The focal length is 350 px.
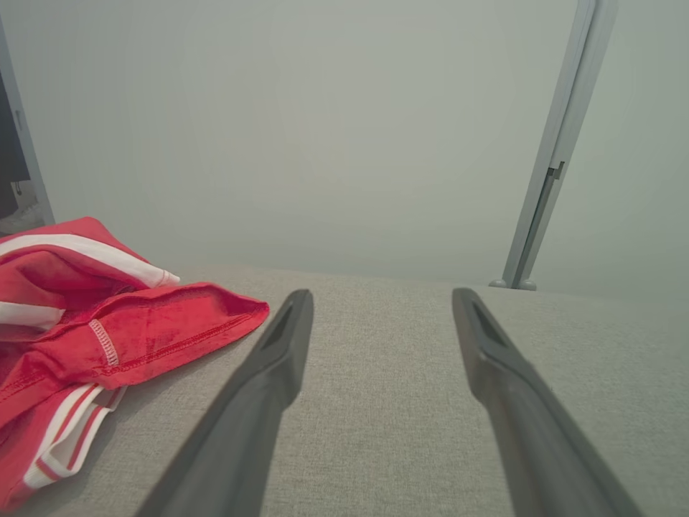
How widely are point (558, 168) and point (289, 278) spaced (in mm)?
548

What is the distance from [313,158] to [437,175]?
234 millimetres

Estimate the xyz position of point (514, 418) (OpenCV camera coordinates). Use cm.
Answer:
(3.2, 3.1, 6.4)

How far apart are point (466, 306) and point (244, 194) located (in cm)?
68.0

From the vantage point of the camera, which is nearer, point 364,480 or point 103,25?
point 364,480

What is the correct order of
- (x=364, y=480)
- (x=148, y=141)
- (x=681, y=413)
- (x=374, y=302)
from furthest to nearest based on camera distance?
(x=148, y=141)
(x=374, y=302)
(x=681, y=413)
(x=364, y=480)

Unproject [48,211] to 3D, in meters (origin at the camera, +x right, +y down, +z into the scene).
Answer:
(-0.607, -0.097, 0.781)

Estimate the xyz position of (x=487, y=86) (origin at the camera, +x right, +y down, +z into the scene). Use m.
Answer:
(0.244, -0.297, 0.579)

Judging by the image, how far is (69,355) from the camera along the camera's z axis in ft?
0.771

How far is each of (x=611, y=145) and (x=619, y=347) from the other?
0.464 meters

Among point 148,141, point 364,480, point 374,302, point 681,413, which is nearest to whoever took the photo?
point 364,480

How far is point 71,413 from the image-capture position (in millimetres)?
223

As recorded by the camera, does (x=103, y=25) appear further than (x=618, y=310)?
Yes

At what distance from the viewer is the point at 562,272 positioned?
0.736 metres

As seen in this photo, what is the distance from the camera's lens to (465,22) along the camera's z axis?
0.540 meters

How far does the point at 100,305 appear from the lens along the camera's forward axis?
277 millimetres

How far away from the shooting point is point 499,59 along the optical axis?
21.95 inches

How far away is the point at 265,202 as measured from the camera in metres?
0.721

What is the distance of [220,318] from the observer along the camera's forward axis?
1.052ft

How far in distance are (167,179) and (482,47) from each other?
622 millimetres

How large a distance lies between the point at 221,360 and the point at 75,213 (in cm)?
67.2

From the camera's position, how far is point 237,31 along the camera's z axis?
0.586 metres
